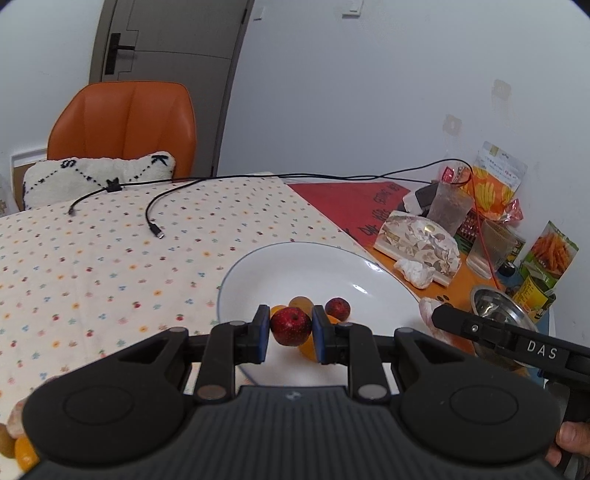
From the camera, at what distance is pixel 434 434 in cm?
4.1

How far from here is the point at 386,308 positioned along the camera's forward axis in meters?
0.283

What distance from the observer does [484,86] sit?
1.764 ft

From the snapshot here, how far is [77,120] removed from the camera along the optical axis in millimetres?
542

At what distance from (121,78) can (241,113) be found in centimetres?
74.4

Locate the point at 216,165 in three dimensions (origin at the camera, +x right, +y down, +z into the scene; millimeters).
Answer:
(-521, -552, 1765)

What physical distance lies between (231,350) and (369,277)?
0.806 feet

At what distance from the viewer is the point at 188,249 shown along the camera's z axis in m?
0.312

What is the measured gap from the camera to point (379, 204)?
60.5 centimetres

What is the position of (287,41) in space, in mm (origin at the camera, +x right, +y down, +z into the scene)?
(-30, -997, 1062)

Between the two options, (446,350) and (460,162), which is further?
(460,162)

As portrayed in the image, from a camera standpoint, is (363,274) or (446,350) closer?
(446,350)

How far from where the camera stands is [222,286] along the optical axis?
223 mm

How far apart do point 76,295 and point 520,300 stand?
61.0 centimetres

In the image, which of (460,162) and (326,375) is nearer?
(326,375)

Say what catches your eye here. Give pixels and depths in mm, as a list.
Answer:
- white plate (258, 266): 271 mm
- red fruit (290, 326): 139 mm

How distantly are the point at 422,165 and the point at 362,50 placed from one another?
0.495 meters

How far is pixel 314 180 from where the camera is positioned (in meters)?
0.623
